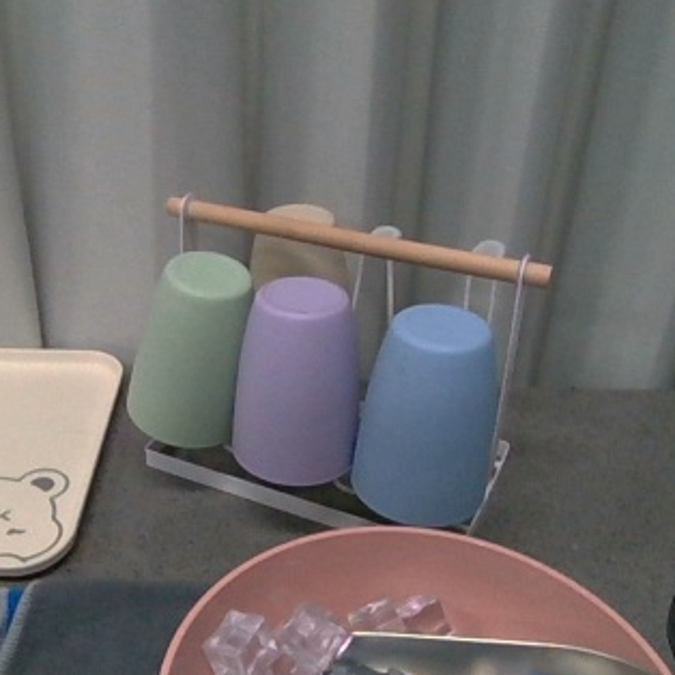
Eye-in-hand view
How long do you think the green cup near (179,400) is in mm?
Answer:
Around 122mm, longest side.
